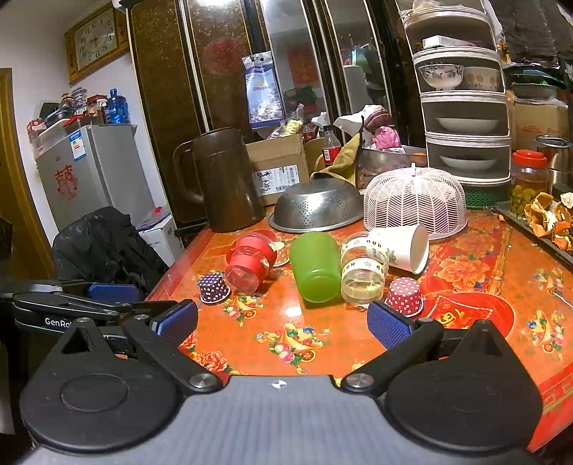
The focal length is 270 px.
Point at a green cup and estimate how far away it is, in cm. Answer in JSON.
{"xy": [315, 257], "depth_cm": 33.5}
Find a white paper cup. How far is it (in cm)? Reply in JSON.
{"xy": [408, 244], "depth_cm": 31.3}
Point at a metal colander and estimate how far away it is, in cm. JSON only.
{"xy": [327, 204], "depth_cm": 56.6}
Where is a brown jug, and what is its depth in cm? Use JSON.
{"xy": [231, 200], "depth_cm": 64.6}
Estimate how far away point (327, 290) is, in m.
0.322
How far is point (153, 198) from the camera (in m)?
1.756
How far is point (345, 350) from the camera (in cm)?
26.2
